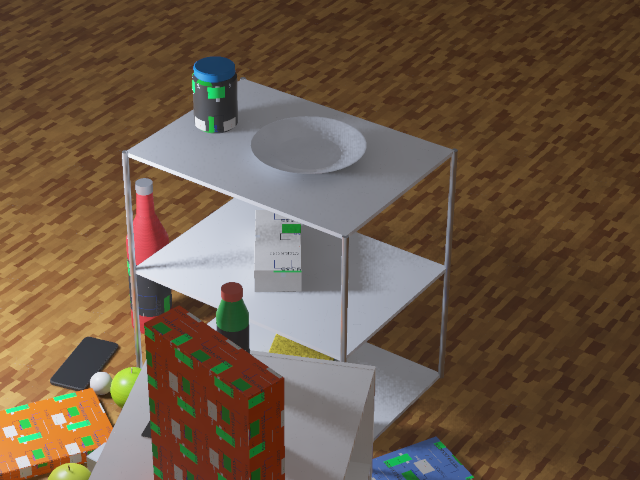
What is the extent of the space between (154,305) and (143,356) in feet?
0.310

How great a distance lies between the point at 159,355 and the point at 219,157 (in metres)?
0.708

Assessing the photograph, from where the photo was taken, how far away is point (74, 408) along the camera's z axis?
9.020 feet

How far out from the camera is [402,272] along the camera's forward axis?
8.943 feet

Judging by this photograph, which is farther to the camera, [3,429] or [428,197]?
[428,197]

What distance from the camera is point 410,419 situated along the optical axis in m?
2.769

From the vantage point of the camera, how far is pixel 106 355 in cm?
290.0

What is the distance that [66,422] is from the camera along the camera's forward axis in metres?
2.718

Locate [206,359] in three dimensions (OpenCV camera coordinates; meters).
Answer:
(-0.131, 0.138, 1.877)

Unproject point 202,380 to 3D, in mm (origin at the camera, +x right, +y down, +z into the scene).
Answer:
(-136, 163, 1883)

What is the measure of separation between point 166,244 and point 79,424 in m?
0.369

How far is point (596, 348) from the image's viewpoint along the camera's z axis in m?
2.941

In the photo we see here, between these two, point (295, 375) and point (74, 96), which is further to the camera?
point (74, 96)

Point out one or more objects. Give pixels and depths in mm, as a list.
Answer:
- jar (215, 94): 2611 mm
- phone (84, 363): 2880 mm

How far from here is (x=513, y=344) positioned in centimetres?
294.9

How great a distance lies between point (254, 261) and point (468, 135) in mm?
1053

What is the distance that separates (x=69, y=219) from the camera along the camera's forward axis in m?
3.292
